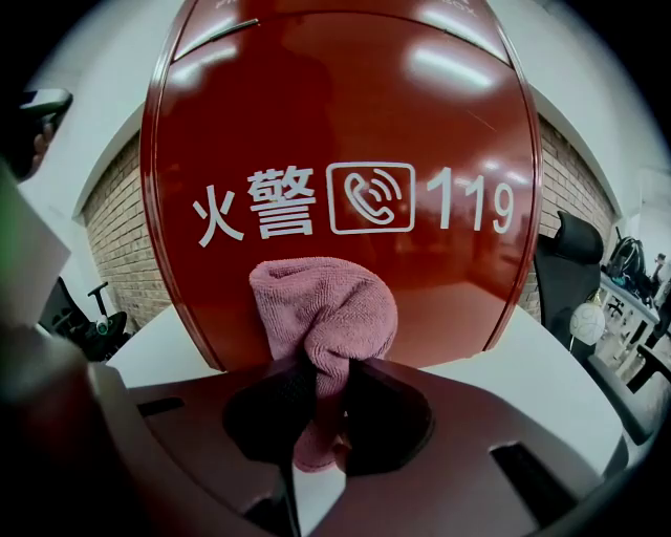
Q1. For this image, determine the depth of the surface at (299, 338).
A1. 10.3cm

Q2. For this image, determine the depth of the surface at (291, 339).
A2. 10.3cm

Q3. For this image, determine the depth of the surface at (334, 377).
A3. 8.7cm

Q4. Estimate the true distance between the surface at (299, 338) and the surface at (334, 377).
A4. 3.5cm

